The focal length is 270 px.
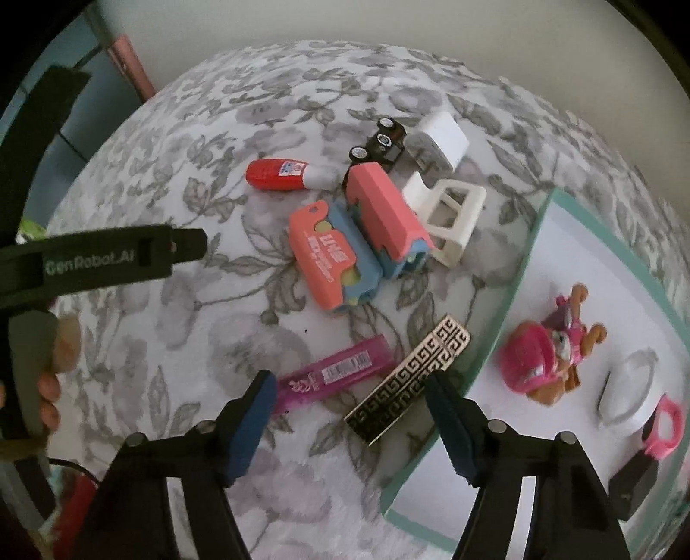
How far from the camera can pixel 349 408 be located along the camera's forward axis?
0.457 ft

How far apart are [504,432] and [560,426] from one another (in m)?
0.102

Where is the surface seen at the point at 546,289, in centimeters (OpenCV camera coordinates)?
(13.1, -1.0, 14.2)

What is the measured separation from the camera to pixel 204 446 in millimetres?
63

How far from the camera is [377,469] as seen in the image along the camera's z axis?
12.6 cm

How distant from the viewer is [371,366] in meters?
0.135

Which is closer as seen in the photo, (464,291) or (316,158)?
(464,291)

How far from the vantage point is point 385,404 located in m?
0.124

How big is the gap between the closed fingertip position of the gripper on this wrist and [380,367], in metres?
0.016

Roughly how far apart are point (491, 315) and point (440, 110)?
0.515 feet

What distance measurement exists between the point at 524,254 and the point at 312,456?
18.8cm

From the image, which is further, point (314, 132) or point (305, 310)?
point (314, 132)

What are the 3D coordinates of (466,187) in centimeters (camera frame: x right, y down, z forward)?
(7.3, -7.3, 14.4)

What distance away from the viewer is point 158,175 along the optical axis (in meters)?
0.231

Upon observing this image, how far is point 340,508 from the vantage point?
0.394 feet

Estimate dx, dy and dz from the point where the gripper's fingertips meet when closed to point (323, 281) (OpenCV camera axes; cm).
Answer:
(-1.5, -4.8, 1.1)

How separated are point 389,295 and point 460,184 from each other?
0.283ft

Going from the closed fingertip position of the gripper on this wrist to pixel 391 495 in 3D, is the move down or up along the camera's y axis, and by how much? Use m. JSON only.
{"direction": "down", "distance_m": 0.066}

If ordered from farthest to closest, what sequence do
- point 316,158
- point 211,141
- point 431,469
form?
point 211,141, point 316,158, point 431,469

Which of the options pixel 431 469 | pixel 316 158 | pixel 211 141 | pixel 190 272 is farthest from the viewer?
pixel 211 141

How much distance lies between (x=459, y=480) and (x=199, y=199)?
0.295 metres

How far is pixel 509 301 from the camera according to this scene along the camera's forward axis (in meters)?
0.139

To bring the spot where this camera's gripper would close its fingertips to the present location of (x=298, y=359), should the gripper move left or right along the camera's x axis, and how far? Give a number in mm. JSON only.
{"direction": "left", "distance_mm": 31}

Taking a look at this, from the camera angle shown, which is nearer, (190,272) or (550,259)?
(550,259)

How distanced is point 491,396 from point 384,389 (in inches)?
2.52

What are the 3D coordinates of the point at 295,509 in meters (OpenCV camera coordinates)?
(-0.033, 0.124, 0.122)

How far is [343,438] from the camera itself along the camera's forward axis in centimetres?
13.4
